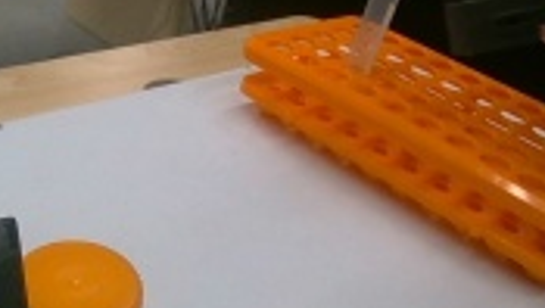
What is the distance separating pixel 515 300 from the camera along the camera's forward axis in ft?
1.09

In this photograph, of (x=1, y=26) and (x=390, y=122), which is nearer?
(x=390, y=122)

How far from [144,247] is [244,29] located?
368 millimetres

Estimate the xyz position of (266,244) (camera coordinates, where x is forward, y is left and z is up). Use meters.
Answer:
(0.334, 0.003, -0.045)

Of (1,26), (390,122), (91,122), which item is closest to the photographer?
(390,122)

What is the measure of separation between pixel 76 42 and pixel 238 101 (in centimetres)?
180.2

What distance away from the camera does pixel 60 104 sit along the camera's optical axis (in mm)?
461

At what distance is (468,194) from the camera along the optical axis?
1.210ft

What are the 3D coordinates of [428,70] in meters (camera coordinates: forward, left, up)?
(0.453, -0.103, 0.055)

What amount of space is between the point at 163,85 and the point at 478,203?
0.25m

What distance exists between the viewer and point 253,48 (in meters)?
0.43

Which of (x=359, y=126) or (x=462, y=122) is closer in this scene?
(x=462, y=122)

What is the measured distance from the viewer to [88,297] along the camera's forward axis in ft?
0.34

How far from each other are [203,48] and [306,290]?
0.33 metres

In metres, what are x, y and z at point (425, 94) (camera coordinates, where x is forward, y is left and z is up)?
(0.414, -0.093, 0.035)

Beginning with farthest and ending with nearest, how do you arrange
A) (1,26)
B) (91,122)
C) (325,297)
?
(1,26) → (91,122) → (325,297)

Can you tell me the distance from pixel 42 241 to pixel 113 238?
0.104ft

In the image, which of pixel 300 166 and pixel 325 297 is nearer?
pixel 325 297

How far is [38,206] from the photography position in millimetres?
325

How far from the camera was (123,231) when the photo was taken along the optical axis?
321 mm

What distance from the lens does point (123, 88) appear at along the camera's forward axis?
0.49 meters

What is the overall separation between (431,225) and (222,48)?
0.28 m

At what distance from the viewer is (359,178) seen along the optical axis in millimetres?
407
